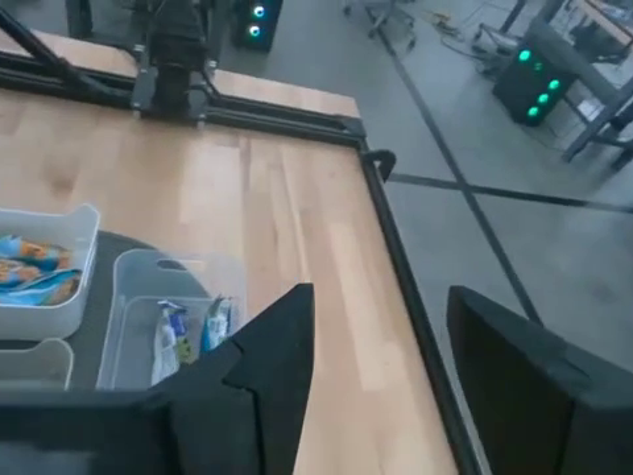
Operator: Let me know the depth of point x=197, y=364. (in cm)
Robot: 6.6 cm
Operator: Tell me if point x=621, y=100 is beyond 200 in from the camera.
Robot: No
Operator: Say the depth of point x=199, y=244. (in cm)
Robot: 61.4 cm
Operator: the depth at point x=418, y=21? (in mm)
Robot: 4253 mm
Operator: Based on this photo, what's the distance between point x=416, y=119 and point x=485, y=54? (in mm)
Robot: 1827 mm
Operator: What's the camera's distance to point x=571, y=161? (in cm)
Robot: 327.3 cm
